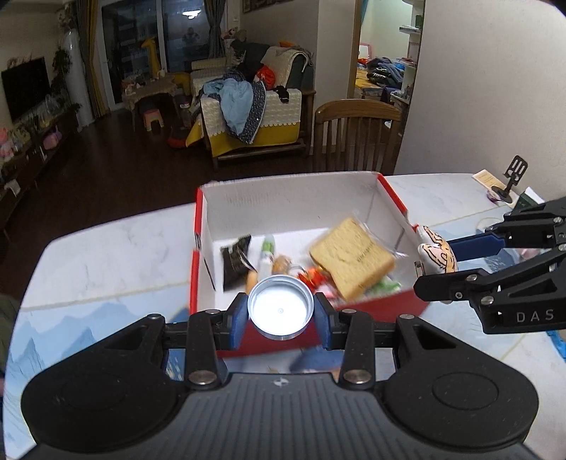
will need to grip the bread slice located at (356,262), how wide is it
Tell me briefly.
Best guess: 2.7 in.

What's the range from the camera to the bread slice located at (356,262)? Answer in a sentence.
It's about 12.7 in away.

